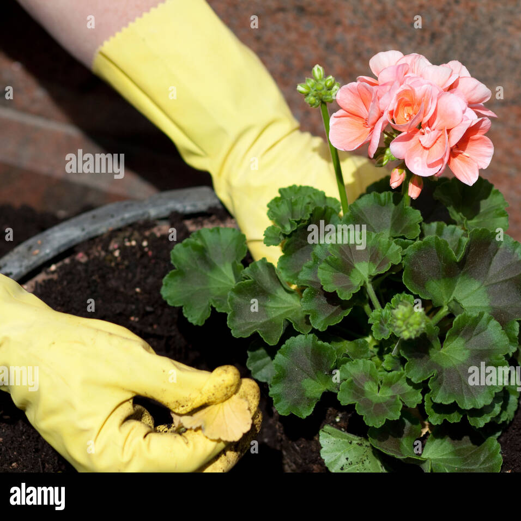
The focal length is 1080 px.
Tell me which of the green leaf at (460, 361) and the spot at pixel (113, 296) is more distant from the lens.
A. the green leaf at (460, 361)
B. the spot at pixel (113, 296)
B
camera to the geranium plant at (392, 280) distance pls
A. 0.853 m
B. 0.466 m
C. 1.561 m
A
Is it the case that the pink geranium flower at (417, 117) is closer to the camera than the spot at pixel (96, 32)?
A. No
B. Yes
B
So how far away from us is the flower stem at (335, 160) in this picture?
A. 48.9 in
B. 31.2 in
B
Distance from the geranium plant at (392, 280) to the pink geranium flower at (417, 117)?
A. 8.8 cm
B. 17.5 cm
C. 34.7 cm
B
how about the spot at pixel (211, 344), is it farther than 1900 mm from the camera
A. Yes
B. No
B
